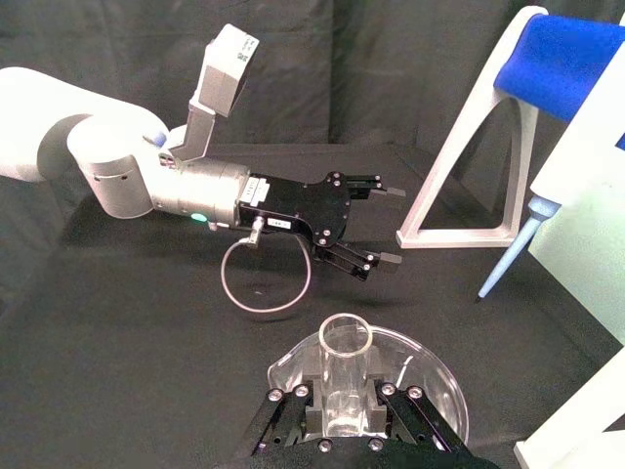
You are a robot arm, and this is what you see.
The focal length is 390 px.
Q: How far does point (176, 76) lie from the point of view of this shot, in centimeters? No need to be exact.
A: Roughly 68 cm from the viewpoint.
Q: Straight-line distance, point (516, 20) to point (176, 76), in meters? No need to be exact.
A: Somewhere around 0.54 m.
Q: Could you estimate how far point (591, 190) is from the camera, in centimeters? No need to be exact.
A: Approximately 73 cm.
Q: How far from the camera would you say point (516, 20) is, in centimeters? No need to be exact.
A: About 37 cm from the camera.
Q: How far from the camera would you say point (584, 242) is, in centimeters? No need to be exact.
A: Looks like 75 cm.
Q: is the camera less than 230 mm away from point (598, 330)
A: Nope.
